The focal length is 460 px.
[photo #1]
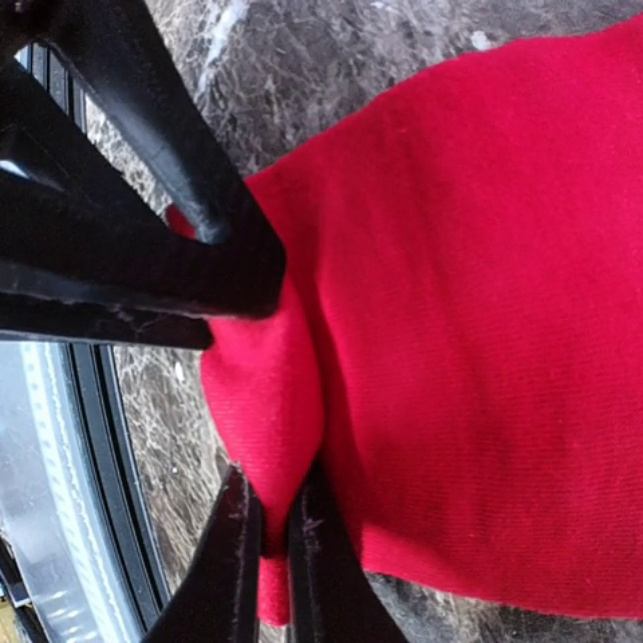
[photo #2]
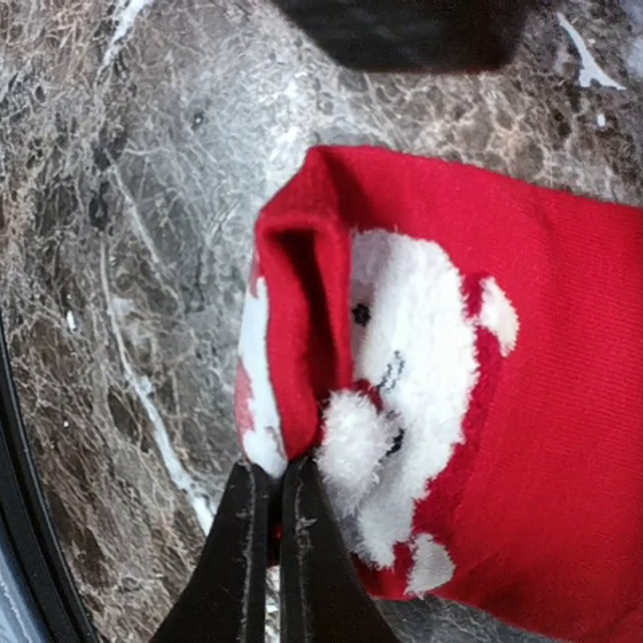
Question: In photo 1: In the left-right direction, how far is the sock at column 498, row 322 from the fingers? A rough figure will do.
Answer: right by 3 cm

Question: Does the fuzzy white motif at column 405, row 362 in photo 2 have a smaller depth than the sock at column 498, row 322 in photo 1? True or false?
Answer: false

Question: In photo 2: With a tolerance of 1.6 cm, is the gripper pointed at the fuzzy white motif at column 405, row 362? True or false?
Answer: false

